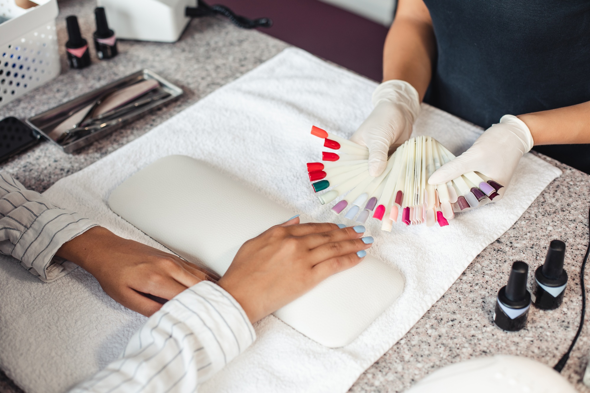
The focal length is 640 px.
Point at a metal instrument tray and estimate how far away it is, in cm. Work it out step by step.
Location: (91, 97)
Edge pixels: (37, 131), (173, 84)
Size in pixels = sqrt((173 - 37)^2 + (131 - 84)^2) = 144 px
Actual size: about 19.7 cm
Depth = focal length * actual size / size in pixels = 640 * 19.7 / 144 = 87.6 cm
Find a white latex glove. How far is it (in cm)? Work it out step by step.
Location: (491, 153)
Edge pixels: (429, 183), (529, 131)
Size in pixels = sqrt((529 - 429)^2 + (183 - 131)^2) = 113 px
Actual size: about 13.3 cm
Depth = focal length * actual size / size in pixels = 640 * 13.3 / 113 = 75.3 cm
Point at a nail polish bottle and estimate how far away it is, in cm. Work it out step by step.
Location: (513, 299)
Edge pixels: (507, 330), (521, 261)
Size in pixels = sqrt((521 - 507)^2 + (330 - 261)^2) = 70 px
Actual size: about 6.8 cm
Depth = focal length * actual size / size in pixels = 640 * 6.8 / 70 = 62.2 cm
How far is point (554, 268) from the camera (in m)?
0.614
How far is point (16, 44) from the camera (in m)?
0.859
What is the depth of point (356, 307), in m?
0.636
